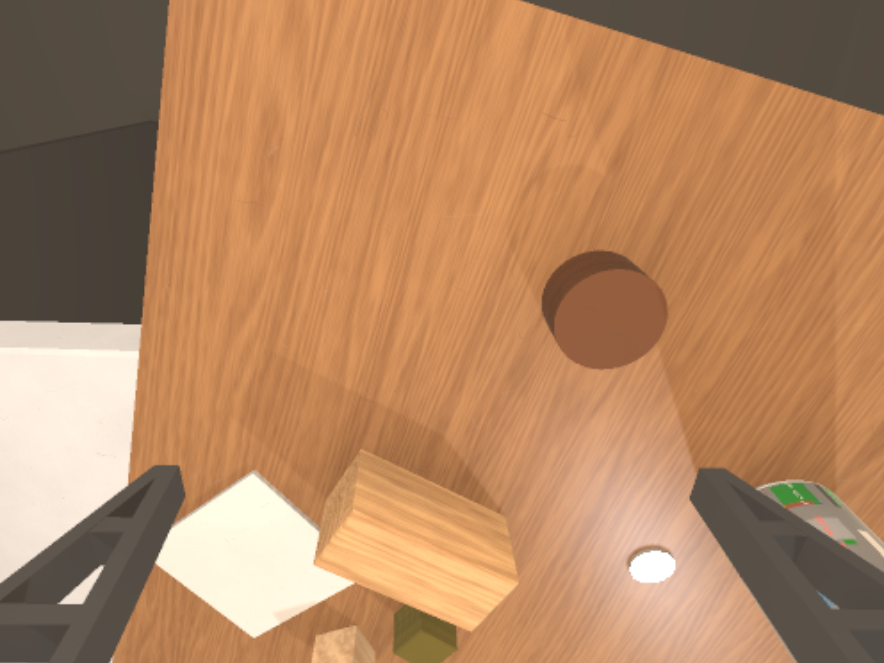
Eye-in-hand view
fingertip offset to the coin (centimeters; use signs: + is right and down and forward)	[12, 14, 10]
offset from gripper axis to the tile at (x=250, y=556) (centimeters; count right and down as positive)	[-8, 15]
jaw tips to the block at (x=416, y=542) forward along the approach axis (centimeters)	7
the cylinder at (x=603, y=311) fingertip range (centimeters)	11
